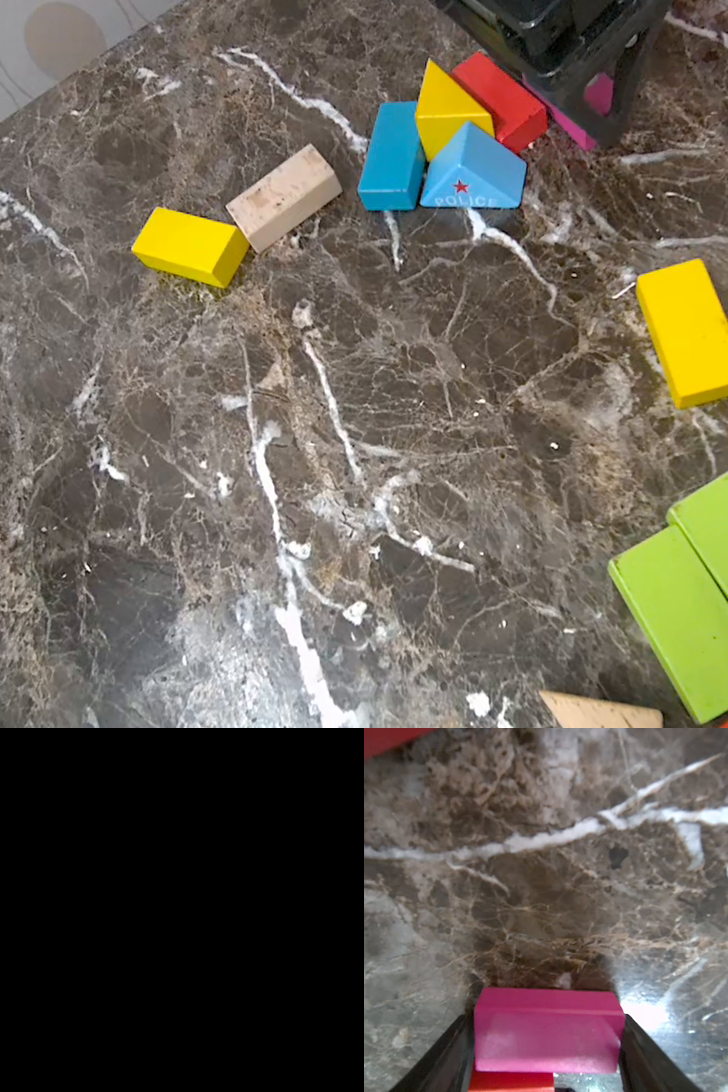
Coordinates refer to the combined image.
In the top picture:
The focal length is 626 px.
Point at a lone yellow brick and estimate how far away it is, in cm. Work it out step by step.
Pixel: (690, 332)
Opposite edges: (669, 267), (715, 401)
Span in the image = sqrt((715 - 669)**2 + (401 - 267)**2) = 142 px
Actual span ~ 6.2 cm
Distance = focal length * actual span / span in the image = 626 * 6.2 / 142 = 27.3 cm
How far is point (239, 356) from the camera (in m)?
0.331
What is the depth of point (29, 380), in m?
0.357
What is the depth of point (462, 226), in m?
0.330
